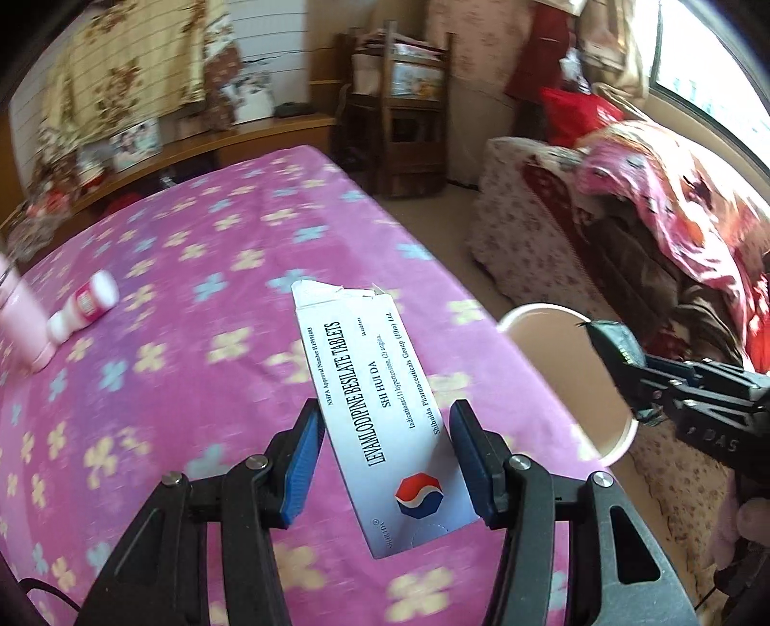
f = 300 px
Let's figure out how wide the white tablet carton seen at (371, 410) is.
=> approx. 1.7 in
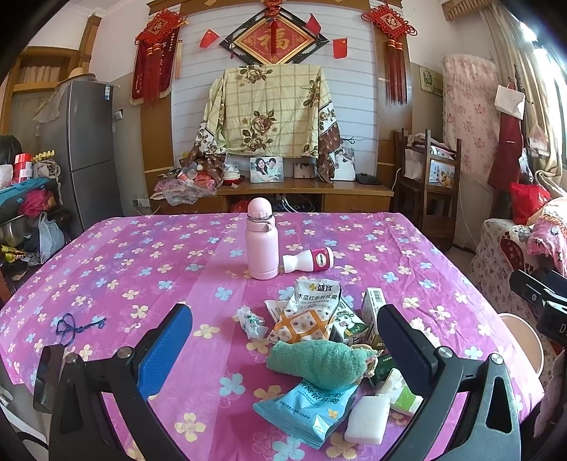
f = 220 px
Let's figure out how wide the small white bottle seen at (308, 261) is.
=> approx. 1.9 in
